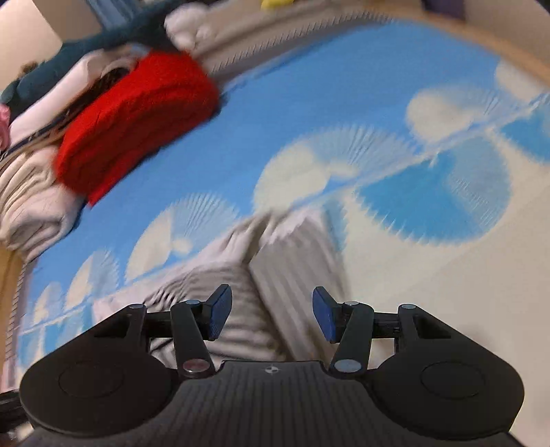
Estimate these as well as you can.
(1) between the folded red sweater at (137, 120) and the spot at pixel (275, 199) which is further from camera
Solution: The folded red sweater at (137, 120)
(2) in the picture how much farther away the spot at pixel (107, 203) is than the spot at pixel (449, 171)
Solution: Roughly 0.361m
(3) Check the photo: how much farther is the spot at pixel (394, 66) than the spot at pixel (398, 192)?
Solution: Roughly 0.159m
